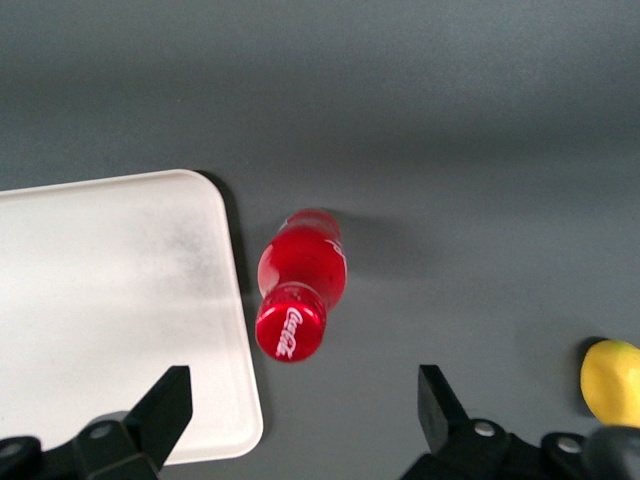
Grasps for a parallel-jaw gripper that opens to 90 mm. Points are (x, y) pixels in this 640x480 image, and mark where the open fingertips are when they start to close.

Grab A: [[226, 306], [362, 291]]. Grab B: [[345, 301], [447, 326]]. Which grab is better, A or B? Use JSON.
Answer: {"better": "A", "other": "misses"}

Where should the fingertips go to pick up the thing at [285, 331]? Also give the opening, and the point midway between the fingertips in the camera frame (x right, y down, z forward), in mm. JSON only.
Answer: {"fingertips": [[239, 294], [347, 308]], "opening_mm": 49, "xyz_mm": [-14, 28, 176]}

